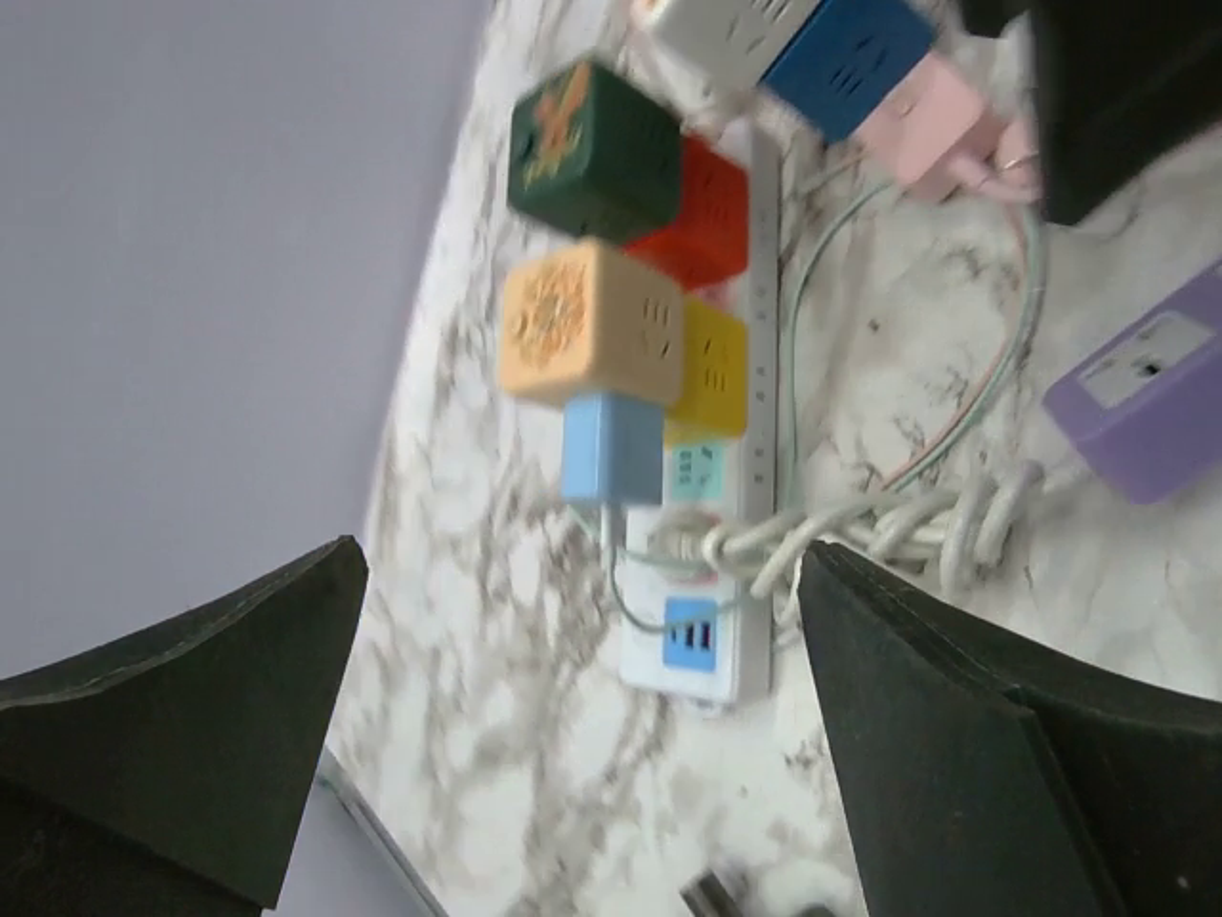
Question: Tearing strips off a print of this image starting at its bottom, which of the light blue plug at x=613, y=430 or the white power strip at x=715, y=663 is torn away first?
A. the light blue plug B. the white power strip
Answer: B.

Question: If this picture were rotated 90 degrees clockwise, which of the light blue plug or the white power strip would be further left?
A. the light blue plug B. the white power strip
Answer: B.

